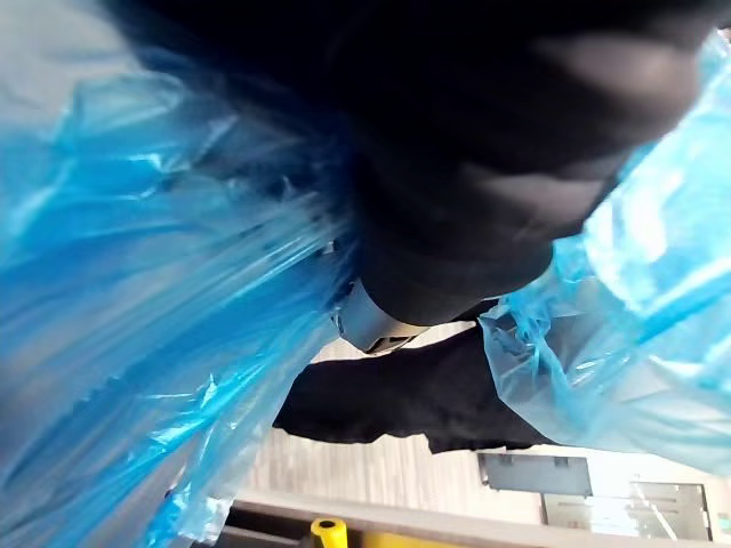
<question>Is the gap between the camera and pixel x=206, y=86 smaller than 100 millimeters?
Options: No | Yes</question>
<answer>Yes</answer>
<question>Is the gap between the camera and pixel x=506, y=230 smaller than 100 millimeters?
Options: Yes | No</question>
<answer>Yes</answer>
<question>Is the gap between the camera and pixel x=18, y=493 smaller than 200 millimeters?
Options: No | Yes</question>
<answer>Yes</answer>
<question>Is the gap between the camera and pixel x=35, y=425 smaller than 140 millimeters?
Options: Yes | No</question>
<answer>Yes</answer>
